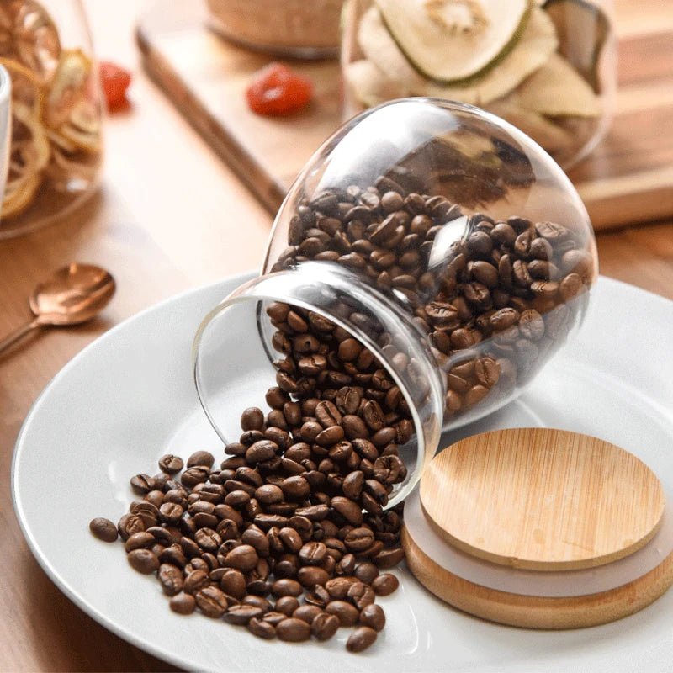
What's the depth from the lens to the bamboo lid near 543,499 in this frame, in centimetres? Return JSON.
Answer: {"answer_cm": 58.6}
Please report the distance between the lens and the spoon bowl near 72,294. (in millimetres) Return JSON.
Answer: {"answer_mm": 741}
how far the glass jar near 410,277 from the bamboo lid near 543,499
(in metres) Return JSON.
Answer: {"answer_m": 0.089}
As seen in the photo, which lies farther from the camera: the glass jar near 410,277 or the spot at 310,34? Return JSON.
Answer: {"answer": "spot at 310,34"}
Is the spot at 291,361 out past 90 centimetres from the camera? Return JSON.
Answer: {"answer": false}
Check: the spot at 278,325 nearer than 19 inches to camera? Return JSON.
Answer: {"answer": false}
